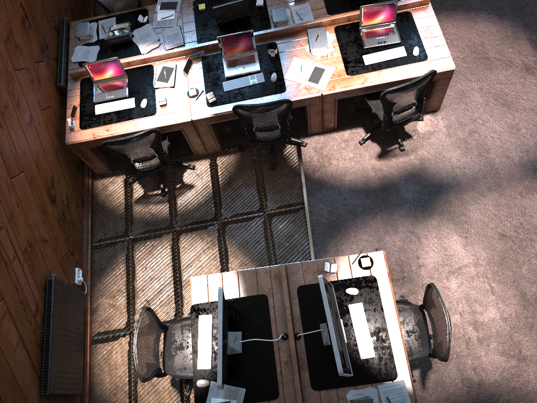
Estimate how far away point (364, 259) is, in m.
4.003
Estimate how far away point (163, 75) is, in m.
5.044
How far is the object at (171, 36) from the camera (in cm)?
528.3
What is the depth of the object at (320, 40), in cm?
499.4
